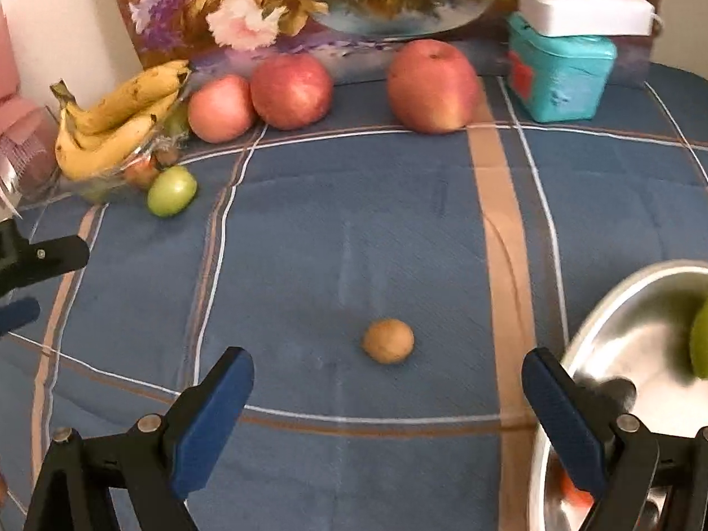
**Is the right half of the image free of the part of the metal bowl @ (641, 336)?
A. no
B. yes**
A

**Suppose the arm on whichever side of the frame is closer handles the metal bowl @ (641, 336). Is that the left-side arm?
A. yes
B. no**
B

